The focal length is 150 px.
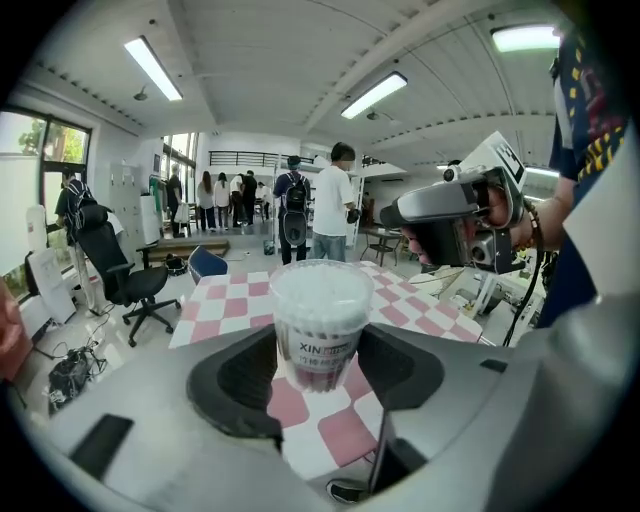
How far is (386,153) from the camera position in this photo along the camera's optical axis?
3.803 metres

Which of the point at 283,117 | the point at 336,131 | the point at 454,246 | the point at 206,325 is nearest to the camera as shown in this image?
the point at 454,246

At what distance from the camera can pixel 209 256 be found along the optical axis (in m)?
0.789

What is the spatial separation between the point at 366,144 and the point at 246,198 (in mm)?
3741

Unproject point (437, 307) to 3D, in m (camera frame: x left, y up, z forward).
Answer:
(-0.412, -0.188, 0.427)

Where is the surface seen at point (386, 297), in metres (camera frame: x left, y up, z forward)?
(-0.238, -0.154, 0.491)

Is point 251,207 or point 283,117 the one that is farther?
point 251,207

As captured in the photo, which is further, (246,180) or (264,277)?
(246,180)

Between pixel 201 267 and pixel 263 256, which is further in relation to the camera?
pixel 263 256

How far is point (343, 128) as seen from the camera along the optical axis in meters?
2.926

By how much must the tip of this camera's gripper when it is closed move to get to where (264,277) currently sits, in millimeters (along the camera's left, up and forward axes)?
(214, -39, 445)

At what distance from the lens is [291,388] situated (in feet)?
0.663

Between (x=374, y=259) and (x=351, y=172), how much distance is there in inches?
89.08

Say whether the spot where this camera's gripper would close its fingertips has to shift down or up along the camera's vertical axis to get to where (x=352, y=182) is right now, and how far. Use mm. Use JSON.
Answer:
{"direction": "up", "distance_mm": 1992}

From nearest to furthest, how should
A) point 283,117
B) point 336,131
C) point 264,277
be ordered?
point 264,277 < point 283,117 < point 336,131

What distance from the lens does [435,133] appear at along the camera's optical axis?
7.079 feet

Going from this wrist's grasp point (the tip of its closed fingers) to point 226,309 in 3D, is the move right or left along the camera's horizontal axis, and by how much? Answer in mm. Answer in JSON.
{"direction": "left", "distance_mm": 261}

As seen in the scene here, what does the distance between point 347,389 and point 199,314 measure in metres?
0.391

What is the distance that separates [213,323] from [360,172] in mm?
4461

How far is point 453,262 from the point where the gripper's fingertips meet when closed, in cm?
17.4

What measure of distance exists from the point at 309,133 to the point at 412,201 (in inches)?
162.12

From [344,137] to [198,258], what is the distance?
4294 millimetres

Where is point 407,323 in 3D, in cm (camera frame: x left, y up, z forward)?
(-24.9, -19.7, 36.5)

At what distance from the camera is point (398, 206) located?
0.116 metres

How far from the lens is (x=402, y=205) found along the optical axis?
113 millimetres

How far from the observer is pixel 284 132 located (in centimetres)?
289.2

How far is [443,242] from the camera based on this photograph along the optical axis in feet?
0.509
